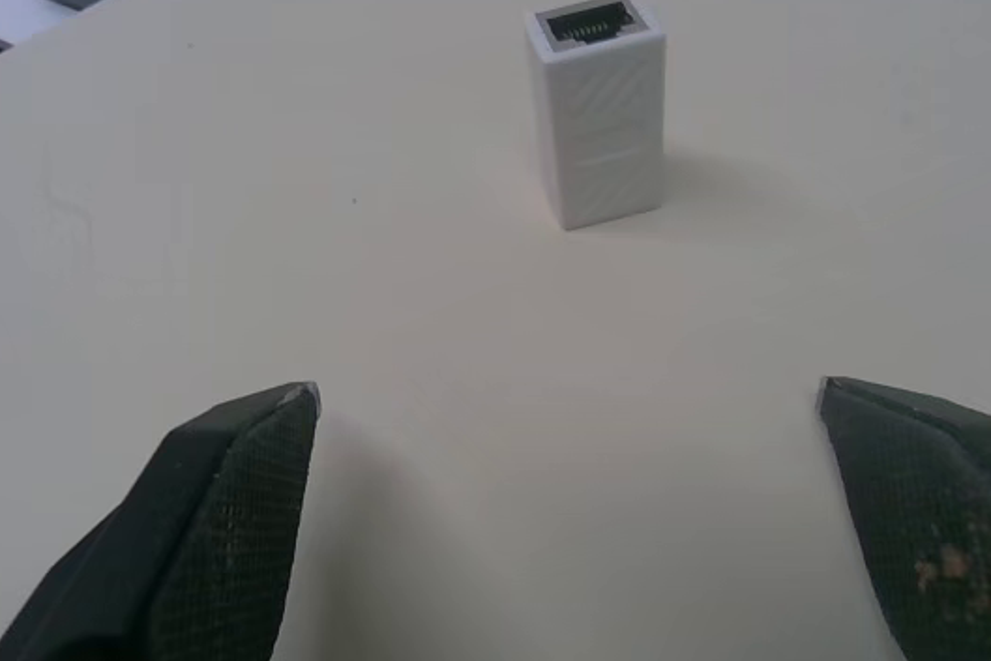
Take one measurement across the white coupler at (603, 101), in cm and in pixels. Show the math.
Physical size ≈ 4.1 cm
Edge pixels: (591, 0), (617, 217)
Size in the image = sqrt((617 - 591)^2 + (217 - 0)^2) = 219 px
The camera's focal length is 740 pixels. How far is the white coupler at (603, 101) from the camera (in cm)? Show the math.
Depth = focal length * physical size / size in the image = 740 * 4.1 / 219 = 13.9 cm
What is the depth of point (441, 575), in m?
0.103
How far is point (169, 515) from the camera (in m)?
0.064
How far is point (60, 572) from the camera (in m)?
0.060
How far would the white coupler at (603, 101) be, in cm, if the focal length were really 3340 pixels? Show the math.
Depth = focal length * physical size / size in the image = 3340 * 4.1 / 219 = 62.5 cm
